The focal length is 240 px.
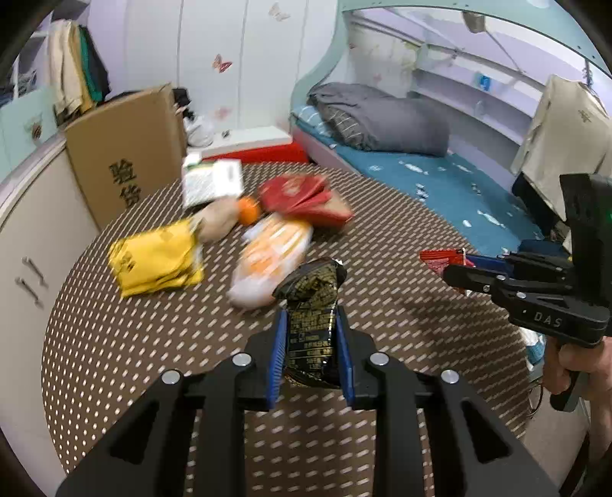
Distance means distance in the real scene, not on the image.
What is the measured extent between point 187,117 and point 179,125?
0.133 metres

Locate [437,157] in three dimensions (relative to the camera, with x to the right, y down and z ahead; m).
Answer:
(0.913, -0.688, 1.375)

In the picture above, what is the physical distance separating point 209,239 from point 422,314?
0.230 meters

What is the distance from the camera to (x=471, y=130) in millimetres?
1338

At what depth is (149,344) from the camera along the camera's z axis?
155 millimetres

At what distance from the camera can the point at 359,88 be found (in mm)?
1348

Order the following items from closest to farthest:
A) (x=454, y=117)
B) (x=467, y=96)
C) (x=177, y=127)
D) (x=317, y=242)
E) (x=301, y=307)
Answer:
1. (x=301, y=307)
2. (x=317, y=242)
3. (x=177, y=127)
4. (x=467, y=96)
5. (x=454, y=117)

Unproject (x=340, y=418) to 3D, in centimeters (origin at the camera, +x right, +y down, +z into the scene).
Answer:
(2.4, 11.6, 13.7)

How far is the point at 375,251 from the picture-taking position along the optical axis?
0.256 metres

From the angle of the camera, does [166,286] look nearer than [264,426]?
No

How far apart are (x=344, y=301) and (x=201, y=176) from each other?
0.737ft

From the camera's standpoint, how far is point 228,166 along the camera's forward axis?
277 mm

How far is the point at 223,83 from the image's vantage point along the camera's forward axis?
113.7 cm

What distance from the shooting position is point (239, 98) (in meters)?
1.266

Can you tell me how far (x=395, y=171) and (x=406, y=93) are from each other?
136.5cm

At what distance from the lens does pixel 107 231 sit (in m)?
0.237

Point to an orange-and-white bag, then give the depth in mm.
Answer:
[271,256], 168 mm

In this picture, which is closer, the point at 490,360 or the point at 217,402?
the point at 217,402

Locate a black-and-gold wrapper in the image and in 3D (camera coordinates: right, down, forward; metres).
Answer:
(311,305), at (0.002, 0.026, 0.120)

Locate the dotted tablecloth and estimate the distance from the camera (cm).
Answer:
(114, 344), 14.6 cm
